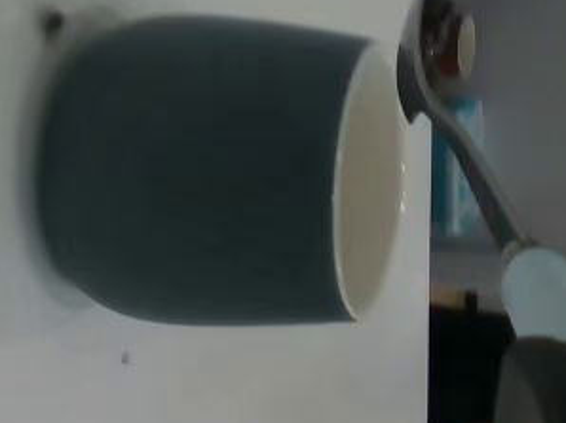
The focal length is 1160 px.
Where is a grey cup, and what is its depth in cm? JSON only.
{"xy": [196, 165], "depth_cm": 31.4}
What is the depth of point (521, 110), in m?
1.80
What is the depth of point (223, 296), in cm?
32.2
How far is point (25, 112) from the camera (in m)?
0.34
